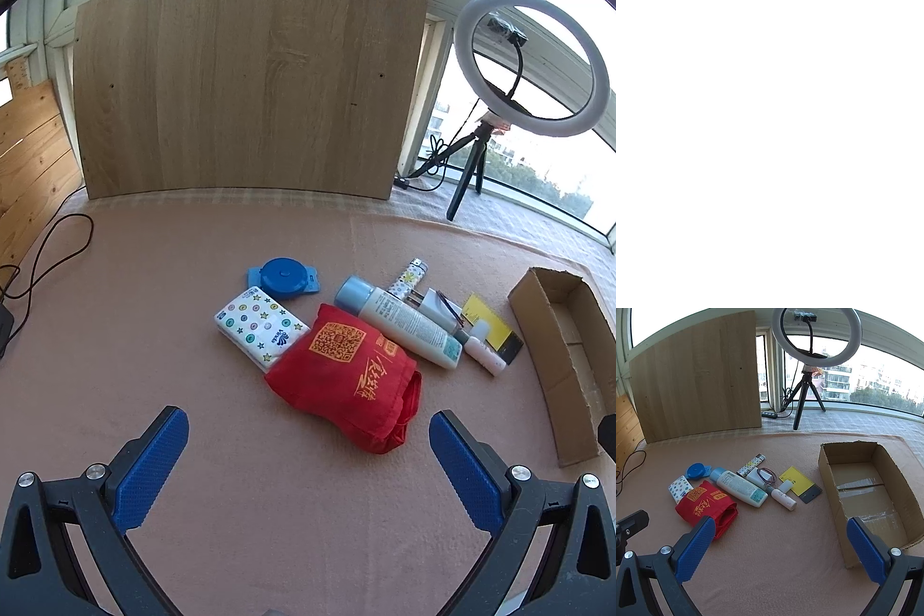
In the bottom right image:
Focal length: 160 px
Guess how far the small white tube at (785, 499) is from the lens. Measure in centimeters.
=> 29.2 cm
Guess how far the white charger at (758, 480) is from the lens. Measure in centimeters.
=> 32.7 cm
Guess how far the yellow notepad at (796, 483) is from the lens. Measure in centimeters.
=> 33.9 cm
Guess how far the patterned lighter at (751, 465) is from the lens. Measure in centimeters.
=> 37.8 cm
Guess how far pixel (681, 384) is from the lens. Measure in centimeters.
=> 43.0 cm
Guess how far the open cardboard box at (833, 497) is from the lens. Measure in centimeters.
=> 26.6 cm
